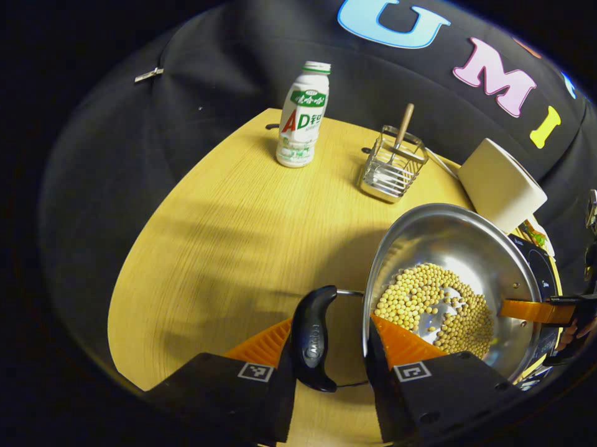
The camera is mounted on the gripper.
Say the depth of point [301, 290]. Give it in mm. 189 mm
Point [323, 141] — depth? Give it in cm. 39.2 cm
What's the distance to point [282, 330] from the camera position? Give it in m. 0.109 m
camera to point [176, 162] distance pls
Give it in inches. 24.3 in
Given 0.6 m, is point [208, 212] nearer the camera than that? yes
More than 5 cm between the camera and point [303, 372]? yes
